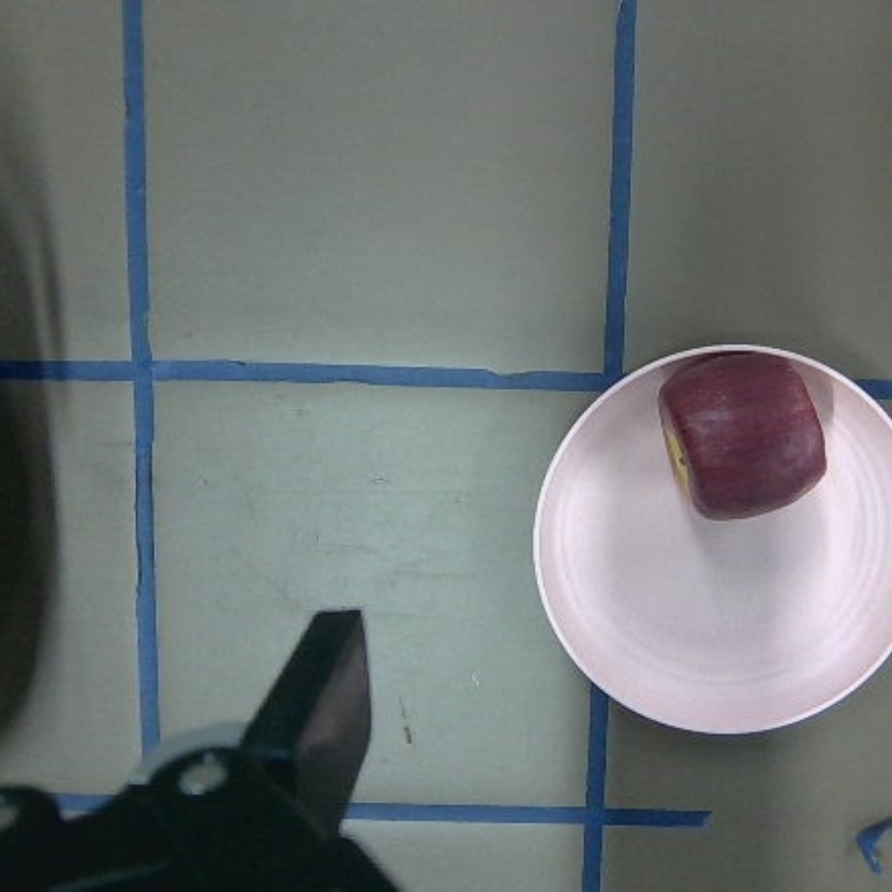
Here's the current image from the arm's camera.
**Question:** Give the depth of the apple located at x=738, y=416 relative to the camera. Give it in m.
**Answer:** 0.42 m

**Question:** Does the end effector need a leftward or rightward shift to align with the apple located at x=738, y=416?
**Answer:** right

